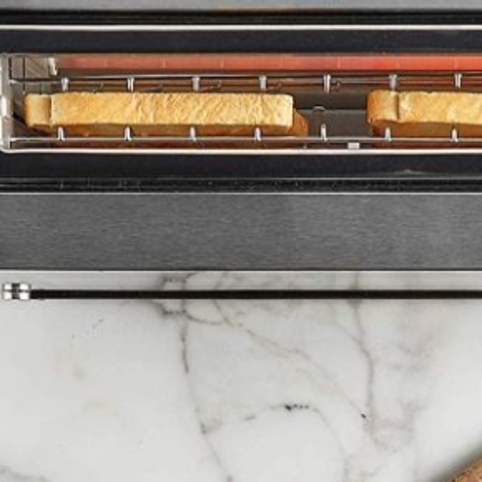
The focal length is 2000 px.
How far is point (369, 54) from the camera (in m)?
0.82
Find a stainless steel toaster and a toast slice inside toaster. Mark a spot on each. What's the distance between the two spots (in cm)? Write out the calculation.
Stainless steel toaster: at (348, 191), depth: about 83.0 cm
Toast slice inside toaster: at (162, 113), depth: about 82.2 cm
Difference in the image plane: about 8.3 cm
Depth difference = 83.0 - 82.2 = 0.8 cm
Total distance = sqrt(difference in the image plane^2 + depth difference^2) = sqrt(8.3^2 + 0.8^2) = 8.3 cm
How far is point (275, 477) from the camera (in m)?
1.04
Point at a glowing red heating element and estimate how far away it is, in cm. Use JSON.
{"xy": [343, 63], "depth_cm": 82.6}
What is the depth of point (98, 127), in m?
0.83
